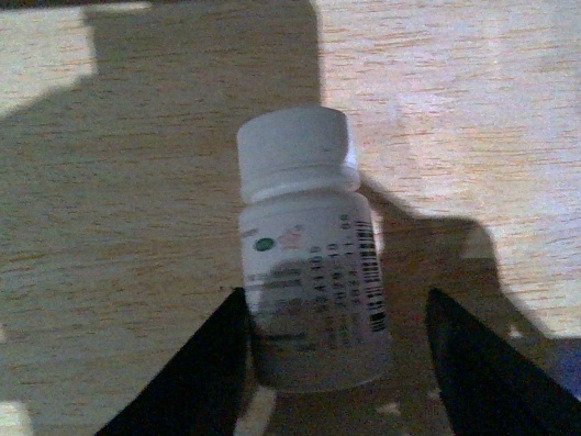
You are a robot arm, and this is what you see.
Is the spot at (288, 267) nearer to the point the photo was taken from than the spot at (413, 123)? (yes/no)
yes
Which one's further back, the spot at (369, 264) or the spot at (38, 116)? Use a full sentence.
From the camera's viewpoint, the farther of the spot at (369, 264) and the spot at (38, 116) is the spot at (38, 116).
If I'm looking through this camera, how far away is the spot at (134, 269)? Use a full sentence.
Relative to the camera, the spot at (134, 269) sits at a depth of 4.4 inches.
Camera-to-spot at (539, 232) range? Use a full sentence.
The spot at (539, 232) is at a depth of 4.4 inches.
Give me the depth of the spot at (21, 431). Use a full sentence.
The estimated depth of the spot at (21, 431) from the camera is 4.2 inches.
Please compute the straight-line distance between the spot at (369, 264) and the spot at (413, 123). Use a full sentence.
The distance separating the spot at (369, 264) and the spot at (413, 123) is roughly 1.9 inches.
